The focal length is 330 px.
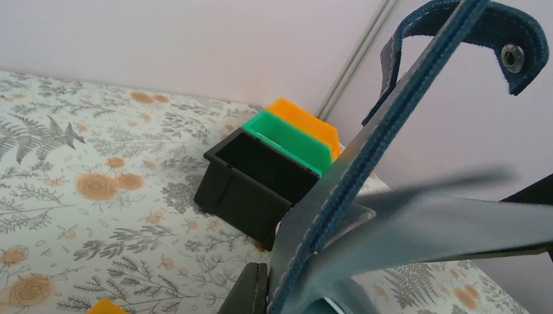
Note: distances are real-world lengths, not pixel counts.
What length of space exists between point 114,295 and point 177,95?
18.45 inches

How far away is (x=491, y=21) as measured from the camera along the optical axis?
9.9 centimetres

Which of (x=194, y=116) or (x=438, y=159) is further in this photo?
(x=438, y=159)

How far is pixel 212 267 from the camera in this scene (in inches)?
14.51

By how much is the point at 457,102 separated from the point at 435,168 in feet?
0.514

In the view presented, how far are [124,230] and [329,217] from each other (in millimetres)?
338

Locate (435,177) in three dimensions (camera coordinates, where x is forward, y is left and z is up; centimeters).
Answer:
(79.3, -37.5, -4.8)

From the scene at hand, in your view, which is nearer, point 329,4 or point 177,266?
point 177,266

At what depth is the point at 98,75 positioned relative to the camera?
1.870ft

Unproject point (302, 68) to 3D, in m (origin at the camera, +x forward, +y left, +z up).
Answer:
(0.853, -0.066, 0.226)

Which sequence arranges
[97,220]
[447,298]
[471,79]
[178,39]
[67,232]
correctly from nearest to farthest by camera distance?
[67,232], [97,220], [447,298], [178,39], [471,79]

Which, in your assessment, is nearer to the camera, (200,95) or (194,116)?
(194,116)

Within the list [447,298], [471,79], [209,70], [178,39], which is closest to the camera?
[447,298]

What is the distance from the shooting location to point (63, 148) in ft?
1.339

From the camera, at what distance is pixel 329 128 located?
0.710m

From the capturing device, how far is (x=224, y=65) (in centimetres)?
70.9

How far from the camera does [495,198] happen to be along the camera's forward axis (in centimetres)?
71.1

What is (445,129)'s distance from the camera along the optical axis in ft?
2.554

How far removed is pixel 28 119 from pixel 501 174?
2.784ft

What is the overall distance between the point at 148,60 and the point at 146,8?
0.094 meters

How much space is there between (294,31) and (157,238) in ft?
1.877

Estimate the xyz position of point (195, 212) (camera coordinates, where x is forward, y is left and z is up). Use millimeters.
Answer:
(426, 105, -72)

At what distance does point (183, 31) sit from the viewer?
608mm
